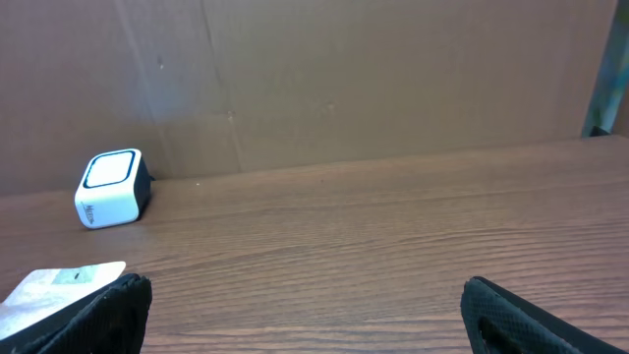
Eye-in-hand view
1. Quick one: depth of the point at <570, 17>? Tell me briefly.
From where the picture was taken, the point at <570, 17> is about 54.0 centimetres away.
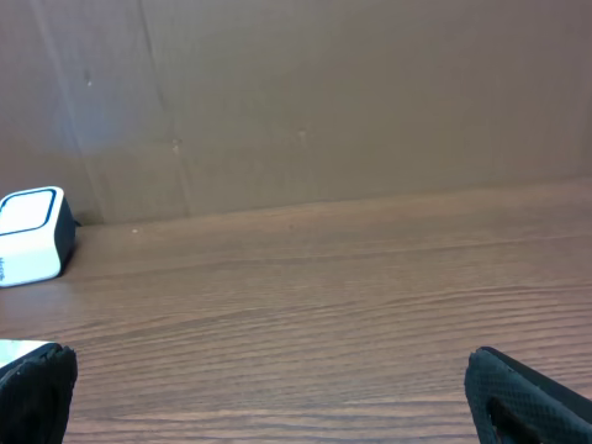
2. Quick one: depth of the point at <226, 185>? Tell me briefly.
From where the picture was taken, the point at <226, 185> is about 63.4 centimetres away.
